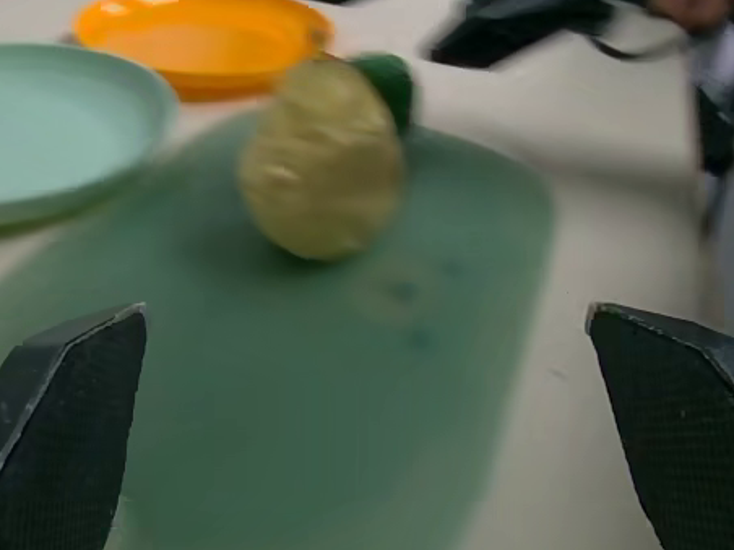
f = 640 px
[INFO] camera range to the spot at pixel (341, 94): 24.9 cm
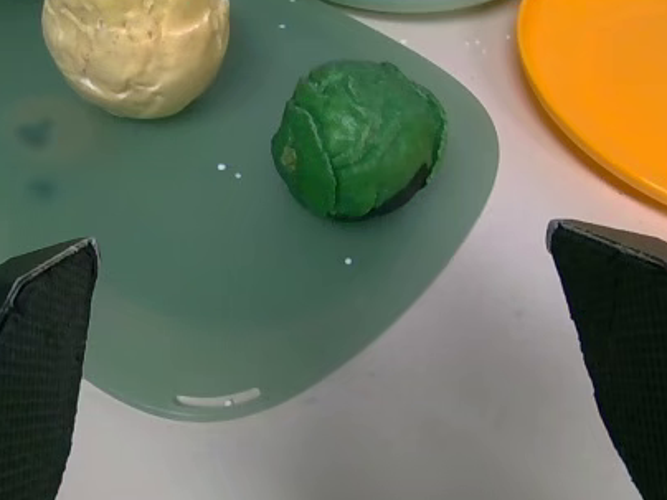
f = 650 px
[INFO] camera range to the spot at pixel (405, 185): 22.8 cm
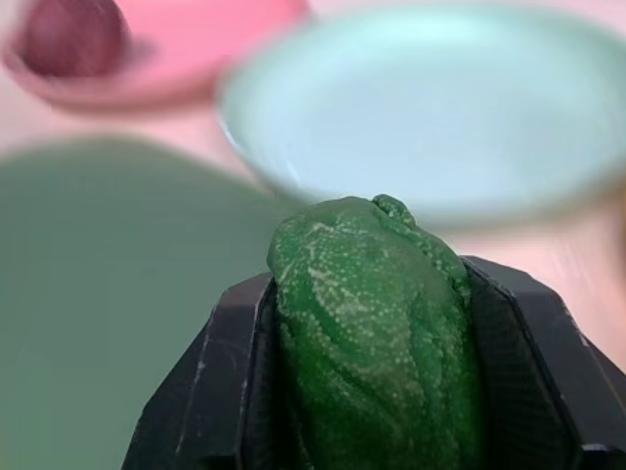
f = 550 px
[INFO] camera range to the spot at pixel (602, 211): 20.3 cm
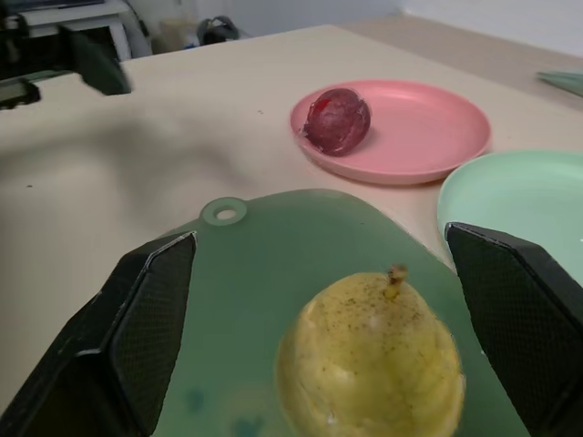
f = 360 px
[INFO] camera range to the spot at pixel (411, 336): 11.5 cm
